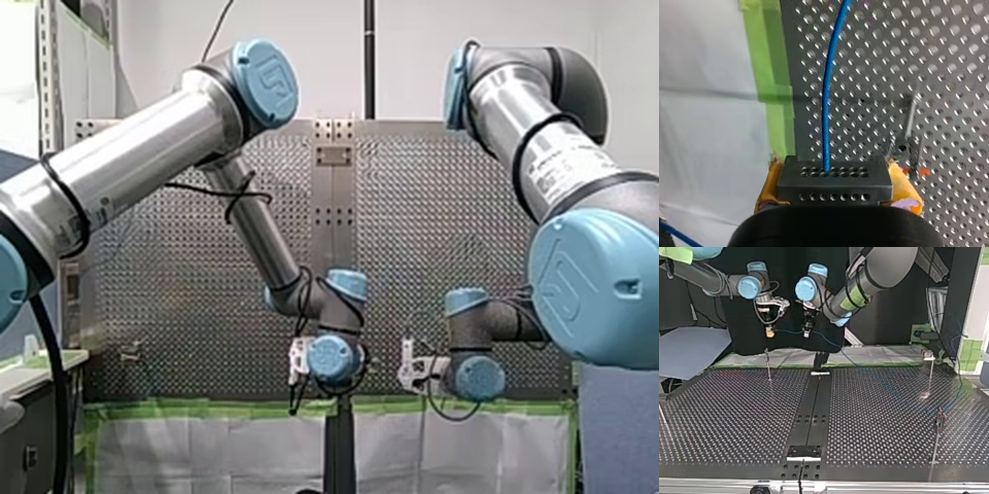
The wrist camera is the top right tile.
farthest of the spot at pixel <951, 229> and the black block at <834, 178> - The spot at pixel <951, 229>
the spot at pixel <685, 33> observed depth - 427 mm
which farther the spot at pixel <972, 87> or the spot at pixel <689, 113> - The spot at pixel <689, 113>
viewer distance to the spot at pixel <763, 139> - 453 mm
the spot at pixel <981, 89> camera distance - 334 mm
